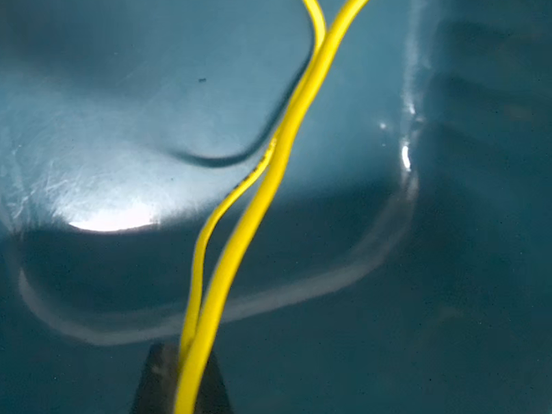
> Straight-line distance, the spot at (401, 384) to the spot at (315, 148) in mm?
68 millimeters
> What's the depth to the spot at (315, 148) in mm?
154 millimeters
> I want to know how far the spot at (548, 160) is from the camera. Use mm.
131 millimeters
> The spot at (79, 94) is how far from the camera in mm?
115 millimeters
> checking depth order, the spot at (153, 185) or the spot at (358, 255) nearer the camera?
the spot at (153, 185)
